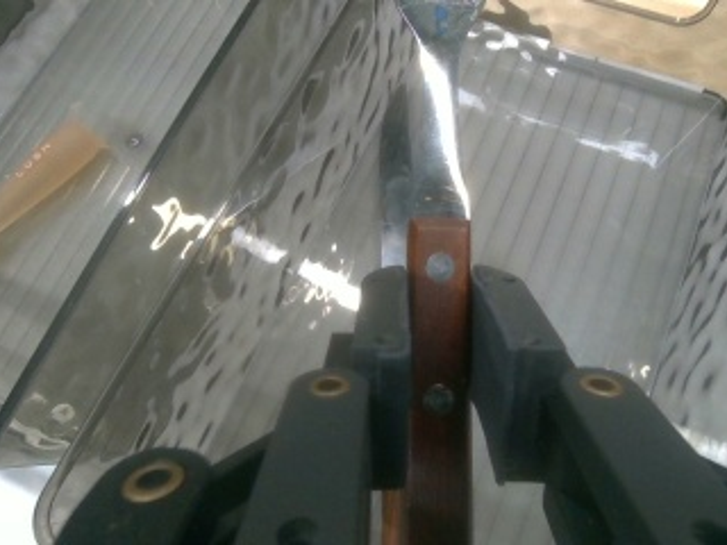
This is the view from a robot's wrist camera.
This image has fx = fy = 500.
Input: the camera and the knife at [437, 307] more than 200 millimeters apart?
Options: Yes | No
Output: No
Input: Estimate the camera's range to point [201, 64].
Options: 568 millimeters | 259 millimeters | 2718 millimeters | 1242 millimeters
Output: 259 millimeters
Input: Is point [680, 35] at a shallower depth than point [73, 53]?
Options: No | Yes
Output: Yes
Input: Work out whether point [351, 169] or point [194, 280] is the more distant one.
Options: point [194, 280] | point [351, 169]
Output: point [351, 169]
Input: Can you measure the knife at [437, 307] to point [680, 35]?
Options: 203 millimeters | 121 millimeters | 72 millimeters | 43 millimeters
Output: 203 millimeters
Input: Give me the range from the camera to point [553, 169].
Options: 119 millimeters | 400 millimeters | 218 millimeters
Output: 218 millimeters
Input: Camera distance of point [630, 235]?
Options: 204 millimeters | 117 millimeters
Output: 204 millimeters
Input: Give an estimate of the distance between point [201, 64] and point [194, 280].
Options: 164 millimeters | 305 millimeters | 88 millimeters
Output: 164 millimeters
